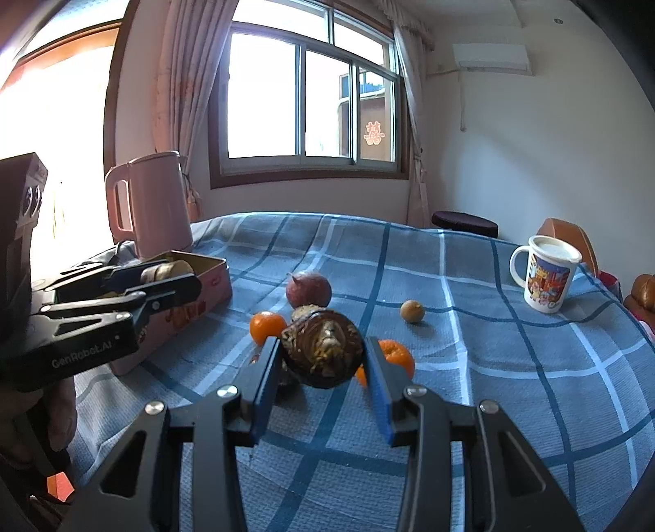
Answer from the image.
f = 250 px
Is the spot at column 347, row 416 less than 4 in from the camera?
no

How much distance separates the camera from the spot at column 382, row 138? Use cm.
202.9 cm

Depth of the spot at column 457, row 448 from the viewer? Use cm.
12.2 cm

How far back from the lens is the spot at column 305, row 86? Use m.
1.287 m

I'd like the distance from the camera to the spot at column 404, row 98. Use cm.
184.7 cm

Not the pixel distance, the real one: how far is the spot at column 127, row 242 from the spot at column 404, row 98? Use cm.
250.3 cm

